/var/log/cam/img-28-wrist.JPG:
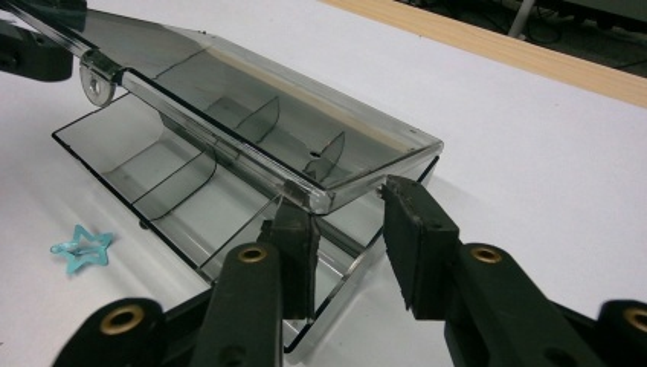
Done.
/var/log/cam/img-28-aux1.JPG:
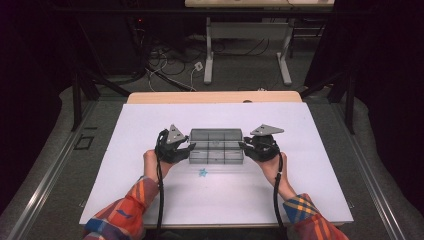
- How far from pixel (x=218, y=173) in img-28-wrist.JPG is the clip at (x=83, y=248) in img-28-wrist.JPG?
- about 3.5 inches
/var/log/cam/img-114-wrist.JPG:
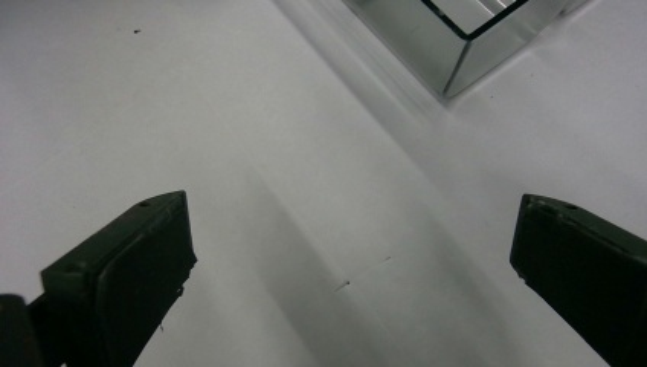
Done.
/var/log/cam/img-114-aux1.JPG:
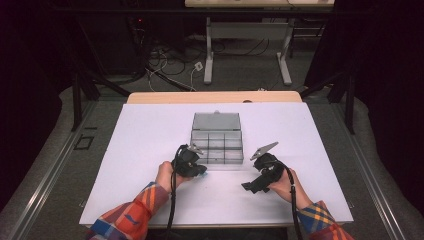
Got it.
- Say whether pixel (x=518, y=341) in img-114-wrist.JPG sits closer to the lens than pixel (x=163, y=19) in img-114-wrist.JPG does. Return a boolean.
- true
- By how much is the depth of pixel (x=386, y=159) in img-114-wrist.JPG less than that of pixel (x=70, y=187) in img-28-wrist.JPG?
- 3.5 inches
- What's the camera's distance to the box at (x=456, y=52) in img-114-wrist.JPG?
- about 3.9 inches
